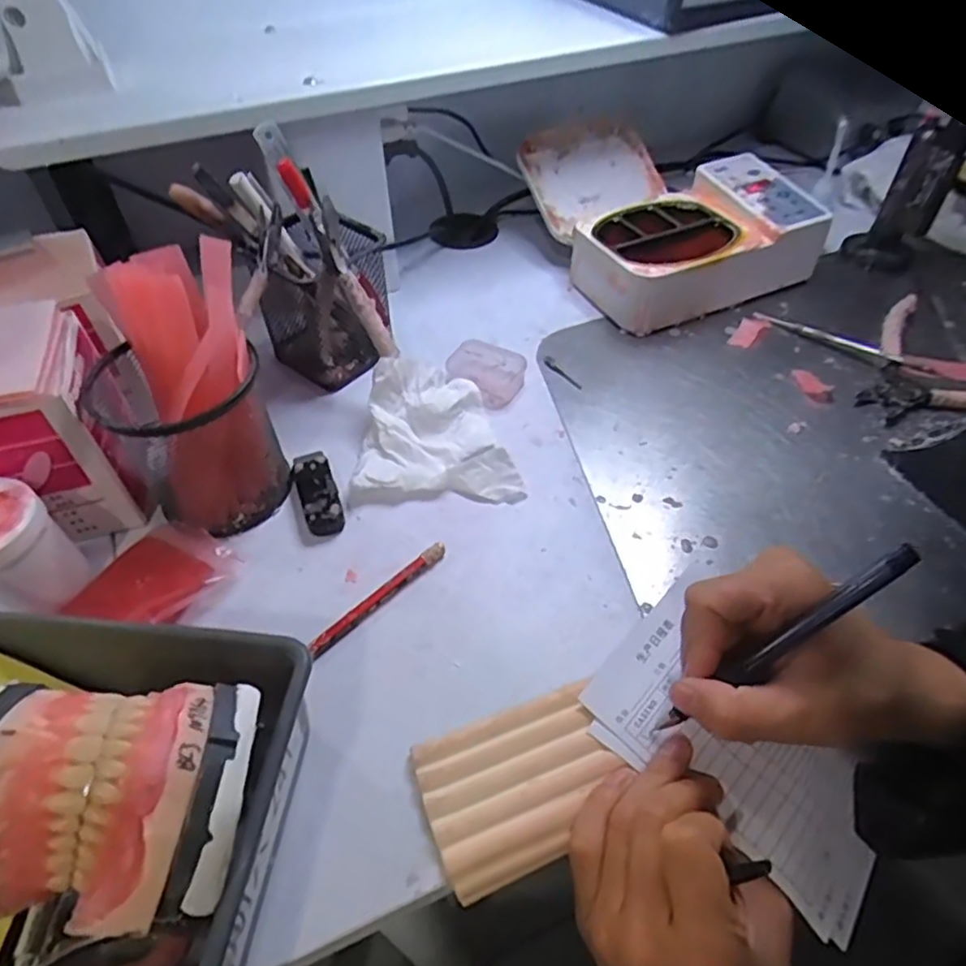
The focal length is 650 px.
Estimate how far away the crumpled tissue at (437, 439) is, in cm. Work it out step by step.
Edges: (349, 484), (524, 484)
Actual size across the view ≈ 11.8 cm
Size in pixels = 524 - 349 = 175 px
Depth = focal length × actual size / size in pixels = 650 × 11.8 / 175 = 43.8 cm
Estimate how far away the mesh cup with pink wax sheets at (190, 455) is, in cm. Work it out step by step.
Edges: (79, 408), (266, 408)
Actual size across the view ≈ 10.8 cm
Size in pixels = 266 - 79 = 187 px
Depth = focal length × actual size / size in pixels = 650 × 10.8 / 187 = 37.5 cm
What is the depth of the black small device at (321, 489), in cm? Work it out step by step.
Edges: (305, 455), (331, 536)
Actual size across the view ≈ 5.4 cm
Size in pixels = √((331 - 305)² + (536 - 455)²) = 85 px
Depth = focal length × actual size / size in pixels = 650 × 5.4 / 85 = 41.3 cm
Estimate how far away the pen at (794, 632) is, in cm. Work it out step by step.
Edges: (654, 729), (920, 559)
Actual size across the view ≈ 13.3 cm
Size in pixels = √((920 - 654)² + (729 - 559)²) = 316 px
Depth = focal length × actual size / size in pixels = 650 × 13.3 / 316 = 27.4 cm
